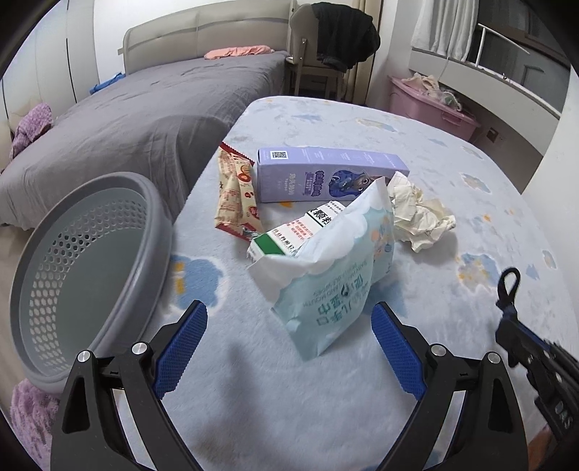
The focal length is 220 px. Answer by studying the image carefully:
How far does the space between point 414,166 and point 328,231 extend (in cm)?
26.7

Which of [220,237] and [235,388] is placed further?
[220,237]

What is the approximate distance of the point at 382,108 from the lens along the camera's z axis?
4.772ft

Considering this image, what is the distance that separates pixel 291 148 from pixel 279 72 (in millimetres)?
1190

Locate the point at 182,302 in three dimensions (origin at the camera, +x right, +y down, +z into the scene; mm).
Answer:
(-79, 44, 145)

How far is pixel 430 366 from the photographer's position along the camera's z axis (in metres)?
0.062

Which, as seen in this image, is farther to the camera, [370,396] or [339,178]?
[339,178]

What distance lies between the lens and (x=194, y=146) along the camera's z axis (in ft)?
1.027

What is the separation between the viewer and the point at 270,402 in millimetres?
109

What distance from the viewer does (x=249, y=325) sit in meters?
0.140

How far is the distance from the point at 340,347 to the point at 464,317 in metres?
0.124

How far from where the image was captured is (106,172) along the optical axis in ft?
0.998

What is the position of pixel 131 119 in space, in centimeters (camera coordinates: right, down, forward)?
(-31.0, -24.0, 30.3)

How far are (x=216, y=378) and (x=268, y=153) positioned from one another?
7.29 inches

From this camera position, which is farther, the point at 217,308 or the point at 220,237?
the point at 220,237

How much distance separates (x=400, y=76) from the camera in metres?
1.228

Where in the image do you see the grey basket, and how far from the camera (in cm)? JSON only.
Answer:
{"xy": [159, 232], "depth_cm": 15.7}

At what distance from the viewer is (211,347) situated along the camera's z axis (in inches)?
5.02
